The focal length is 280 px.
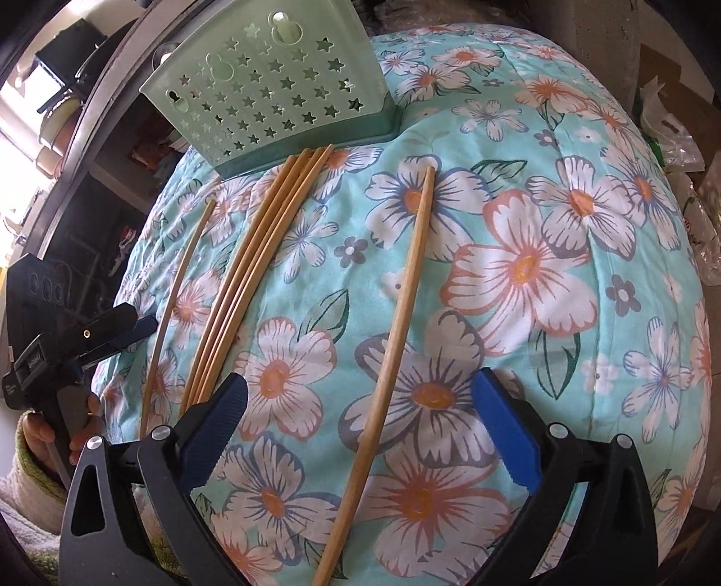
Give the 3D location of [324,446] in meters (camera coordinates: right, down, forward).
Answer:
(-0.015, 0.069, 0.116)

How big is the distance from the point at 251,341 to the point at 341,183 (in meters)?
0.111

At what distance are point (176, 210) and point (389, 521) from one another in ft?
1.173

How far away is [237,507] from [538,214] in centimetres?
22.2

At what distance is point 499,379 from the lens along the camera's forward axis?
94mm

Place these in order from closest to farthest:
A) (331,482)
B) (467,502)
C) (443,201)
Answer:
(467,502), (331,482), (443,201)

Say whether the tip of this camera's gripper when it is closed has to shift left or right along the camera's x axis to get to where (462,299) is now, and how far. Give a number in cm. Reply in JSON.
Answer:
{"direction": "right", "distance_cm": 4.4}

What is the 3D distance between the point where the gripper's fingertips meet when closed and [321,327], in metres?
0.030

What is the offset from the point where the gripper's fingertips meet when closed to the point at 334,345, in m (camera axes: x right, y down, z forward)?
(-0.012, -0.014, 0.002)

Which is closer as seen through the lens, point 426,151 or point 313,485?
point 313,485

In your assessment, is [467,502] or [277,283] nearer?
[467,502]

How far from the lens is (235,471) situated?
12.5 cm

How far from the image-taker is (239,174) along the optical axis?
0.232 meters

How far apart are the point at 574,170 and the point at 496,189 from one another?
2.05 inches

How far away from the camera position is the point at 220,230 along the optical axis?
21.3 cm

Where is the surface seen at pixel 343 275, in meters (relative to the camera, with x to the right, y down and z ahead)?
(-0.007, -0.011, 0.142)

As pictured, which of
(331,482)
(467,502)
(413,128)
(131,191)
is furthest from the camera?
(131,191)

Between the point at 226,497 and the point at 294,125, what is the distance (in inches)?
10.16

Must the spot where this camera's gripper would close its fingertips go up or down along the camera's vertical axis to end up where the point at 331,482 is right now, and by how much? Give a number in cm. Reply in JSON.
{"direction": "down", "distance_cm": 4.9}

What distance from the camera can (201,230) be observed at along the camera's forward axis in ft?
0.741

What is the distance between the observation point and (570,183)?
10.5 cm

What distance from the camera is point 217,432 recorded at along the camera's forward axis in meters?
0.077

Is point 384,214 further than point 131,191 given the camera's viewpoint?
No

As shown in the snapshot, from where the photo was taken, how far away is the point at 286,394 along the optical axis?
0.132m

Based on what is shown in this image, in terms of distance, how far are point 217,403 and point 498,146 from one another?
18.7 centimetres

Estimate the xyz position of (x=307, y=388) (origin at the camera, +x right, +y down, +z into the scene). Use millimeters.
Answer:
(-24, 44, 129)

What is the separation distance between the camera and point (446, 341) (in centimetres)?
10.9
